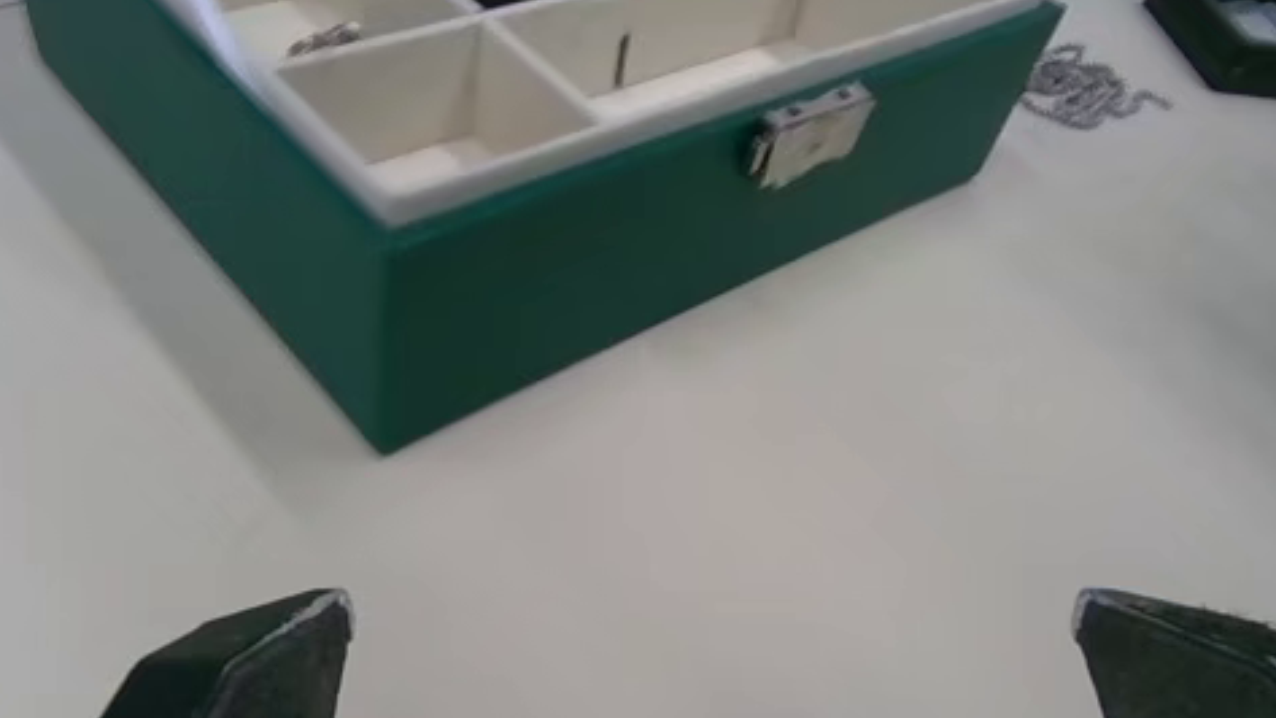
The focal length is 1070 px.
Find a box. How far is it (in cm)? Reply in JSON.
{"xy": [457, 203], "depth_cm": 18.9}
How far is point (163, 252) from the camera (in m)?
0.249
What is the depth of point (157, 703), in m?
0.070
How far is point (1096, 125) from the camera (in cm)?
37.0
